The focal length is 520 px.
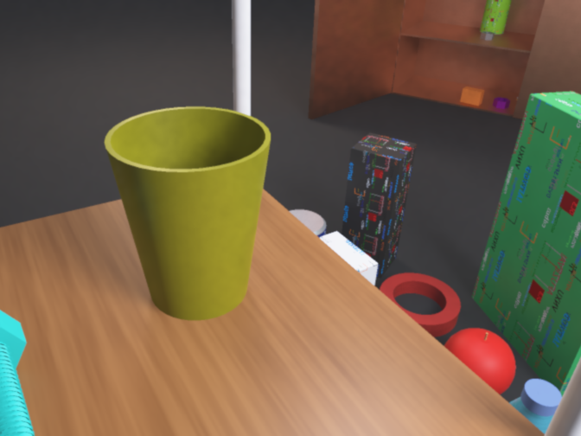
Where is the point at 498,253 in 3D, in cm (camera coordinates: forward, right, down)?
(73.8, 28.8, 5.0)

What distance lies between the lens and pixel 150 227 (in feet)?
0.908

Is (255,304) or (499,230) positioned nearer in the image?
(255,304)

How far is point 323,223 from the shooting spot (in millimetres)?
771

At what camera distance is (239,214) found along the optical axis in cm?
28.2

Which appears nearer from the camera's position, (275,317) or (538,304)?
(275,317)

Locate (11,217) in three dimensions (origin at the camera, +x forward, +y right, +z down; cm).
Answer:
(95.1, -51.6, -0.1)

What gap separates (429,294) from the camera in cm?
80.7

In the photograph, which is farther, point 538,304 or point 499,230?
point 499,230

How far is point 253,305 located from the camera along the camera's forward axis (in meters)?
0.332

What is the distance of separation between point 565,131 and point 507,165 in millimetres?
653

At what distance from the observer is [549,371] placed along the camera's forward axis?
663mm

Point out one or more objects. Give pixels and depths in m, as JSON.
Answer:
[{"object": "box", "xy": [377, 196], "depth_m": 0.779}, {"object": "cup", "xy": [192, 206], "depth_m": 0.263}]

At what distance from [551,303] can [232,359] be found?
0.498 m

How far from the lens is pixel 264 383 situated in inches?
11.00

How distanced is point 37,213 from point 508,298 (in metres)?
0.817

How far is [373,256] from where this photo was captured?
83.0cm

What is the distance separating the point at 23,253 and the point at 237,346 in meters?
0.180
